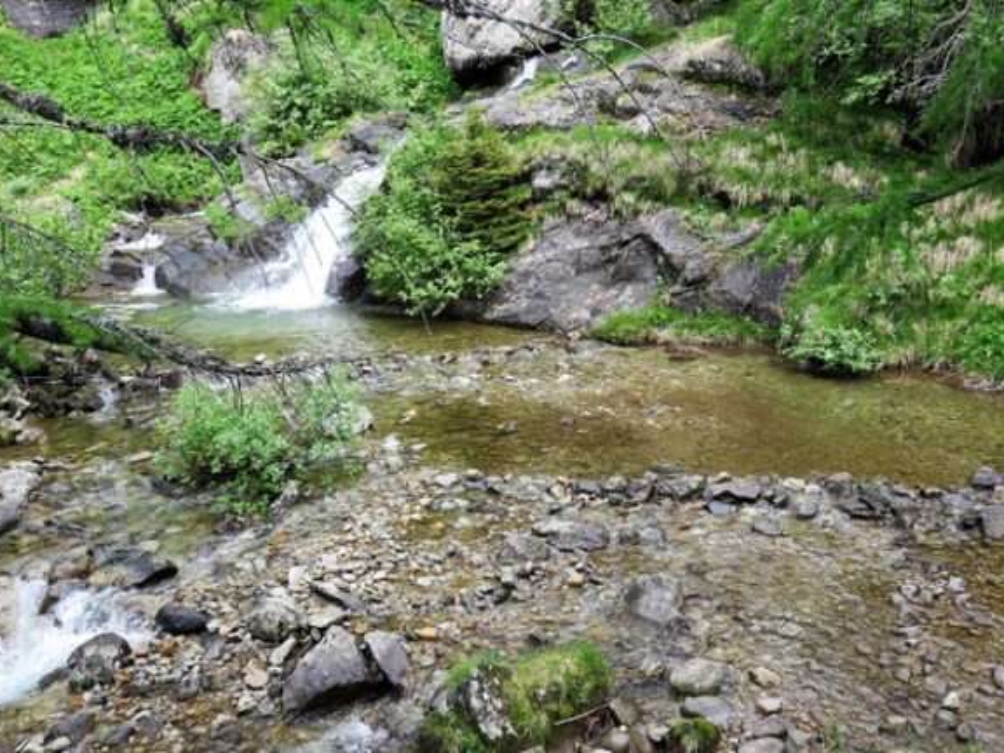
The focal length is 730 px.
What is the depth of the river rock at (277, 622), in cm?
482.0
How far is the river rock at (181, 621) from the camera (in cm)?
497.3
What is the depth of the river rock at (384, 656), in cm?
439.8
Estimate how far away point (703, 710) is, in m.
3.99
